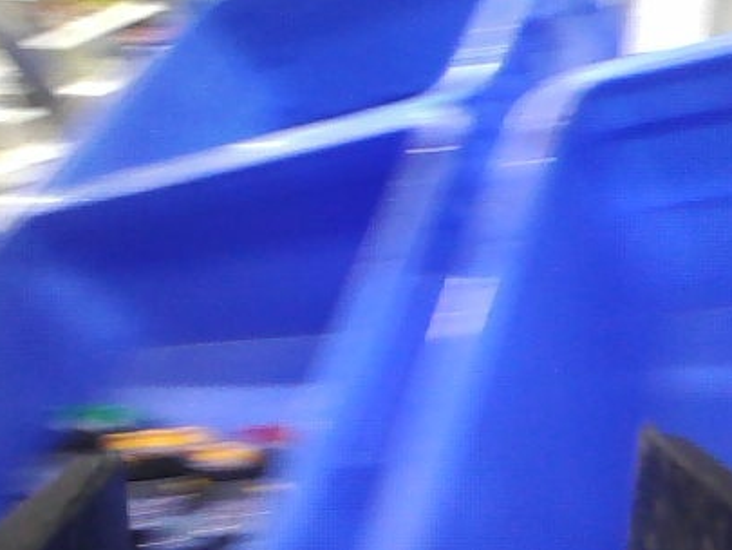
nearer item, pixel (588, 295) vs pixel (232, 415): Pixel (588, 295)
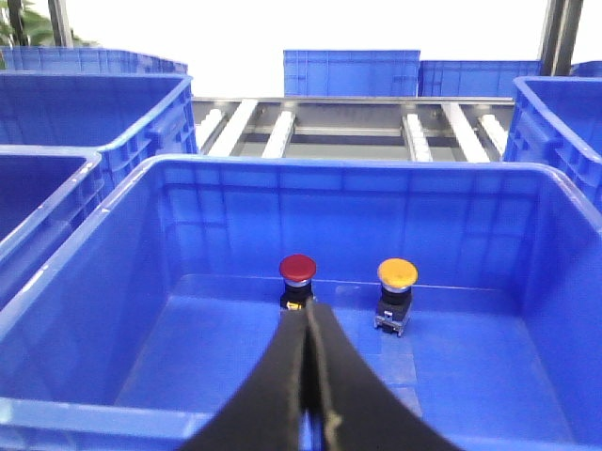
nearer item, pixel (397, 107) vs pixel (538, 107): Pixel (538, 107)
